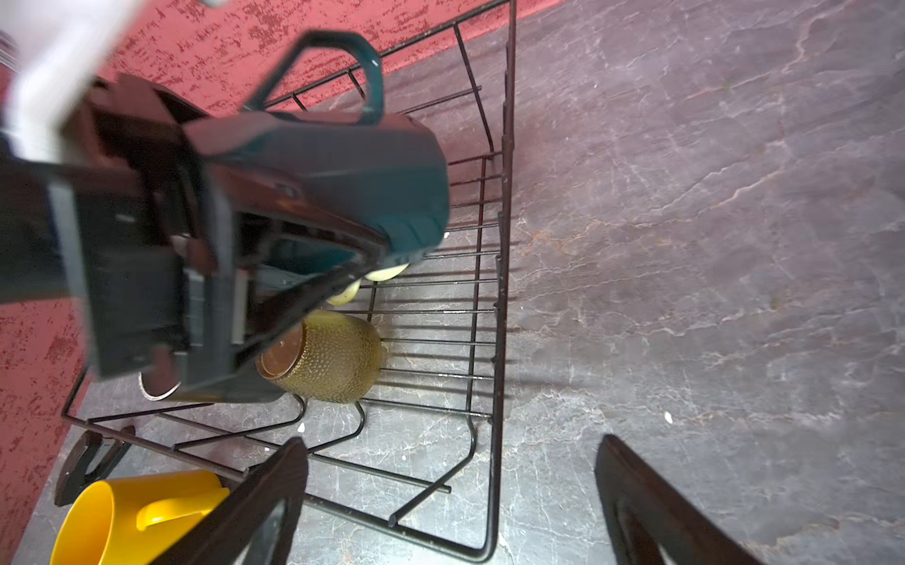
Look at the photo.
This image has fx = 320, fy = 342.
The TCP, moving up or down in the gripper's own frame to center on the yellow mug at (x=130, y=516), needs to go 194 millimeters down.
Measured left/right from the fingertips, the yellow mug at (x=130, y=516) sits 262 millimeters to the left.
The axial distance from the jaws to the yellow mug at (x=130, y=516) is 86 millimeters.
